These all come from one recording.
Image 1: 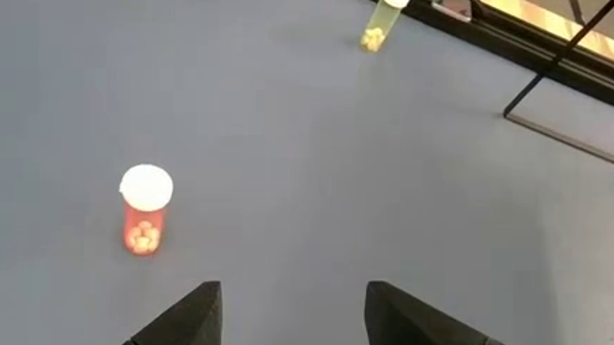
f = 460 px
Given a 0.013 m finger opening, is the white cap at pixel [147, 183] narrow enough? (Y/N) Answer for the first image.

N

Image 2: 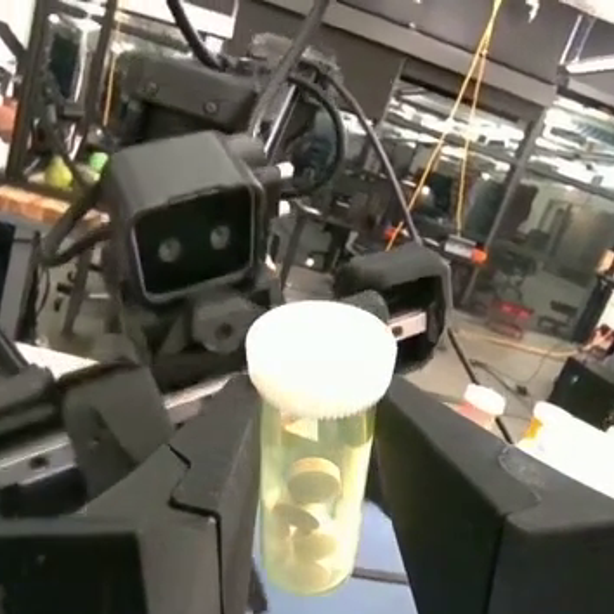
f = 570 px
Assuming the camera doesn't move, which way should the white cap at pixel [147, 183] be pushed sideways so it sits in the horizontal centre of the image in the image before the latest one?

right

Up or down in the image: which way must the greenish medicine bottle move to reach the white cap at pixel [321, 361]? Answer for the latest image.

up

